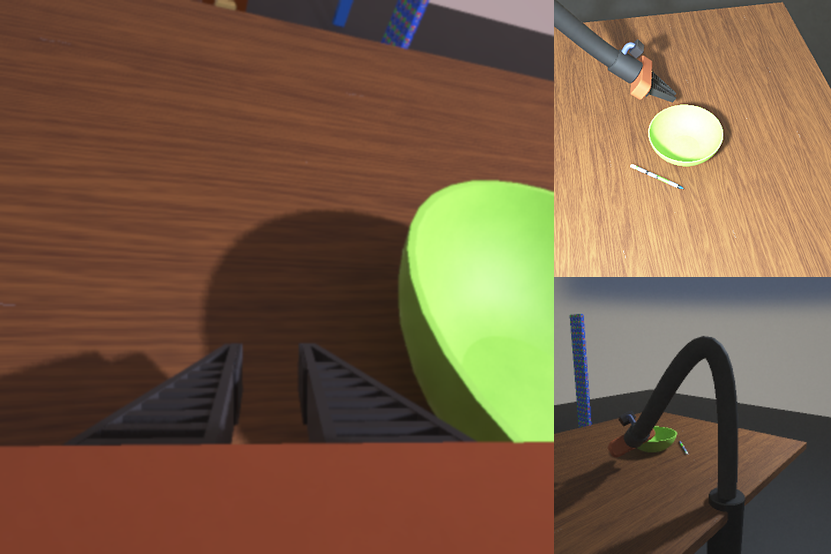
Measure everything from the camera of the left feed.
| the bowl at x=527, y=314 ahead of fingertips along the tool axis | 99 mm |
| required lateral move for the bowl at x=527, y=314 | Right |
